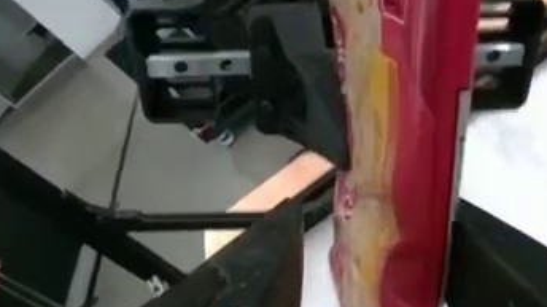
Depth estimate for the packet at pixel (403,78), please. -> The packet at pixel (403,78) lies at roughly 8.8 centimeters from the camera.
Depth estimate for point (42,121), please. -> Point (42,121) lies at roughly 530.7 centimeters from the camera.
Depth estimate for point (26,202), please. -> Point (26,202) lies at roughly 70.1 centimeters from the camera.
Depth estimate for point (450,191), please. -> Point (450,191) lies at roughly 8.7 centimeters from the camera.
